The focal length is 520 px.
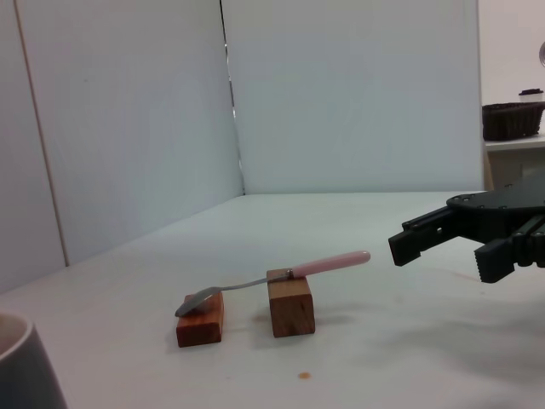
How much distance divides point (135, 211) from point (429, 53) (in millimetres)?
438

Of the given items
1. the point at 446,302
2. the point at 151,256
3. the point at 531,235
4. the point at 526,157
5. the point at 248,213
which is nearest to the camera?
the point at 531,235

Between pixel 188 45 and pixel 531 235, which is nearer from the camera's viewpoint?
pixel 531 235

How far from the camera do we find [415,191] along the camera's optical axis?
74.8 cm

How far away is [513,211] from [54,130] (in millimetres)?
471

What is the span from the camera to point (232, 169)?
0.875 m

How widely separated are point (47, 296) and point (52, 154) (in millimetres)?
158

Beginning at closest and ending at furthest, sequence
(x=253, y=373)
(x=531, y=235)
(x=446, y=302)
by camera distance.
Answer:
(x=531, y=235)
(x=253, y=373)
(x=446, y=302)

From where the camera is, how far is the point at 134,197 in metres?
0.676

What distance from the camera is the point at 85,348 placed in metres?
0.374

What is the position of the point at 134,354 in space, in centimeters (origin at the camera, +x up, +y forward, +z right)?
(-10.0, 35.4, -9.0)

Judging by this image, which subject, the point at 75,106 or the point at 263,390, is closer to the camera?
the point at 263,390

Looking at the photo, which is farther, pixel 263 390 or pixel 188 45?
pixel 188 45

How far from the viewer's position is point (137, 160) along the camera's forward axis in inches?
26.72

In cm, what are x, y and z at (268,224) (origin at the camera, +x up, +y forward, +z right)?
(-2.3, 67.2, 0.2)

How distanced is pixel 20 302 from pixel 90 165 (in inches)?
7.33

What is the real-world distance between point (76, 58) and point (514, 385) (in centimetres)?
53.7

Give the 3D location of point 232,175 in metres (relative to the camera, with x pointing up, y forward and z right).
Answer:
(0.053, 0.873, -0.059)

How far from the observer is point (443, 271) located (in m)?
0.435

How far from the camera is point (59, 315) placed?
0.446 metres

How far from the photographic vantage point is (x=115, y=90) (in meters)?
0.642

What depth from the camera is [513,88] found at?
1.645 metres

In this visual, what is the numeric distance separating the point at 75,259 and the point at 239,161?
0.366 m
